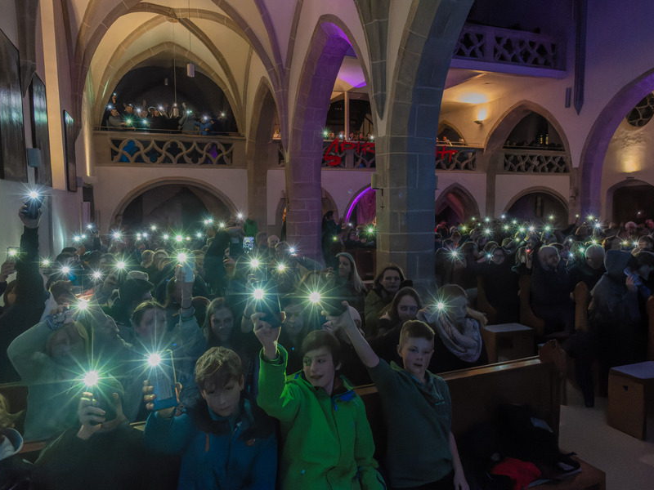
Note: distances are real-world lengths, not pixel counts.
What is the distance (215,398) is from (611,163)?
56.9 feet

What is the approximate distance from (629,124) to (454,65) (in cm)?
793

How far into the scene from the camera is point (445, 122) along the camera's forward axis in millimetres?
19021

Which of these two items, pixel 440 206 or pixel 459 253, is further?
pixel 440 206

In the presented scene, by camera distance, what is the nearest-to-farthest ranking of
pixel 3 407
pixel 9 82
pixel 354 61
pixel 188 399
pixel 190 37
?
pixel 3 407, pixel 188 399, pixel 9 82, pixel 354 61, pixel 190 37

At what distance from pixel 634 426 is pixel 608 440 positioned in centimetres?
25

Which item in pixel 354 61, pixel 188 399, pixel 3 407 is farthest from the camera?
pixel 354 61

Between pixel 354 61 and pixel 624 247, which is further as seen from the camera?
pixel 354 61

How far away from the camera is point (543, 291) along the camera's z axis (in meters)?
5.08

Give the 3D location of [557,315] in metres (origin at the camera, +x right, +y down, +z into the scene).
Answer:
(2.51, 0.77, 5.14)

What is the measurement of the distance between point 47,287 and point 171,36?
43.8 ft

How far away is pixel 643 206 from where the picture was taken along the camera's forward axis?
1527cm

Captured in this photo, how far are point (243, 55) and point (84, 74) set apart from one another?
597 cm

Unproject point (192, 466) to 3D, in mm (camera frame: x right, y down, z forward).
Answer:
(-570, 941, 2029)

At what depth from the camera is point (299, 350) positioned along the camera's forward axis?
3018 mm

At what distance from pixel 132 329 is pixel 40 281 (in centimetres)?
77

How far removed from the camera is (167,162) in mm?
13927

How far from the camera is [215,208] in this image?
17.3 metres

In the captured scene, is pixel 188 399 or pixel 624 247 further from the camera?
pixel 624 247

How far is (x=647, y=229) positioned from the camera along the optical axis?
31.7ft

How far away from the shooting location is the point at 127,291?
3869mm

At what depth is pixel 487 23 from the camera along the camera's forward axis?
12.8 metres

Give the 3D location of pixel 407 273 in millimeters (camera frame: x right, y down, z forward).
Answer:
(1025, 358, 6028)
